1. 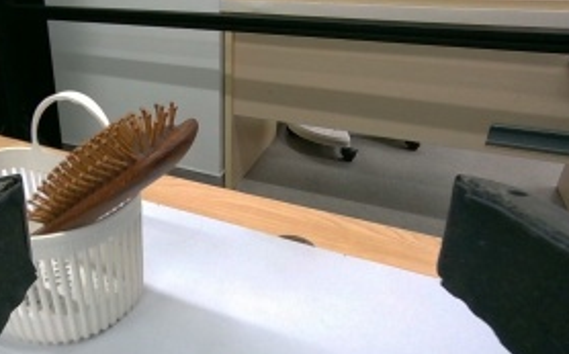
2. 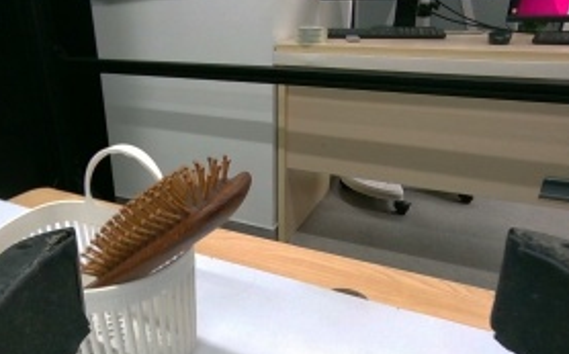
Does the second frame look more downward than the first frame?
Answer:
No.
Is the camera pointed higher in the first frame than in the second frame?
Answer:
No.
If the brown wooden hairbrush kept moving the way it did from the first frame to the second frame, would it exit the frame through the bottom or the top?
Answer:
The bottom.
